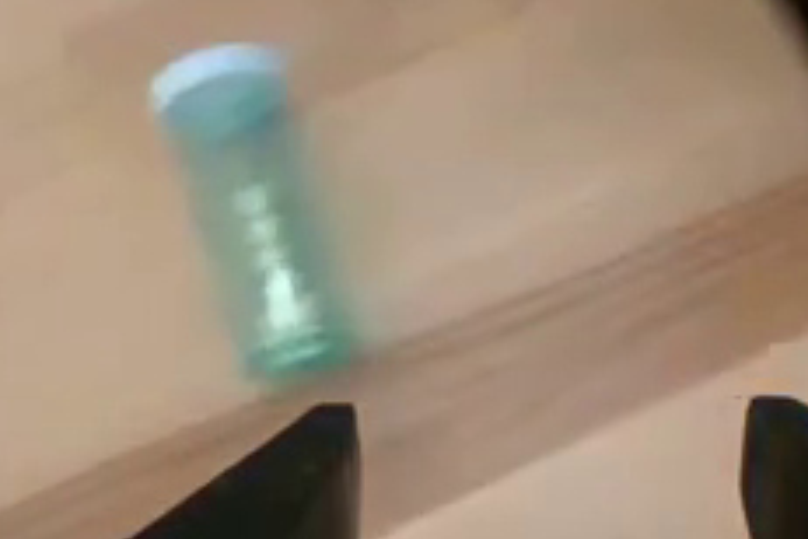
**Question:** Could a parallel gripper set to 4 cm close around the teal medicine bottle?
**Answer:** Yes

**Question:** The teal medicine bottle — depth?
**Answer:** 24.3 cm

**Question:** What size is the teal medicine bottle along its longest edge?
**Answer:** 7.3 cm

